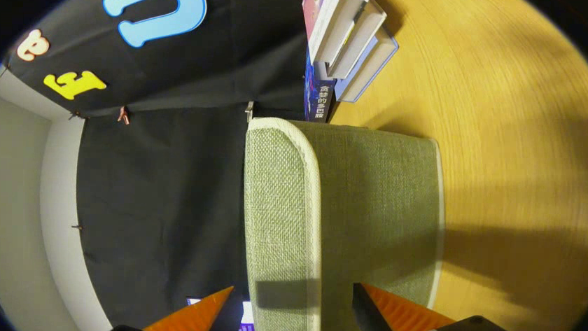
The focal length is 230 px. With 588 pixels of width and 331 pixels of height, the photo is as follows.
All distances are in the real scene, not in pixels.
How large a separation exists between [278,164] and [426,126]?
6.99 inches

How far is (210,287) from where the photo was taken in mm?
972

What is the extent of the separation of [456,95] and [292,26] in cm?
62.6

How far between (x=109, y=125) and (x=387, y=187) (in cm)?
150.8

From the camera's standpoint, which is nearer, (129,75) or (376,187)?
(376,187)

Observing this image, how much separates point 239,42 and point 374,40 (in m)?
0.61

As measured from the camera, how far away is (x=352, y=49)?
0.26 metres

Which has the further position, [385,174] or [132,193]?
[132,193]

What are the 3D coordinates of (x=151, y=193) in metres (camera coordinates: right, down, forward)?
(-0.737, 0.140, 1.017)

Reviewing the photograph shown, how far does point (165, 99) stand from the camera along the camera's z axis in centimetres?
98.5

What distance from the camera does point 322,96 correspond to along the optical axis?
413 mm

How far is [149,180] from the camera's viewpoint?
1024 millimetres

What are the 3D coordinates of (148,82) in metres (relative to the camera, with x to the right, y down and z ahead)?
(-0.642, -0.454, 0.817)

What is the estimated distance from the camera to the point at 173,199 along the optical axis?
1017 mm

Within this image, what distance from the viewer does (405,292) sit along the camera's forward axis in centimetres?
16.7

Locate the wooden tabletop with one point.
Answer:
[516, 145]

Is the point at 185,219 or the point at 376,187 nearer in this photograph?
the point at 376,187

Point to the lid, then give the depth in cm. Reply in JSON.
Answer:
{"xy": [281, 236], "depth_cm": 14.5}

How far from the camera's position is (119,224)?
98.7 cm
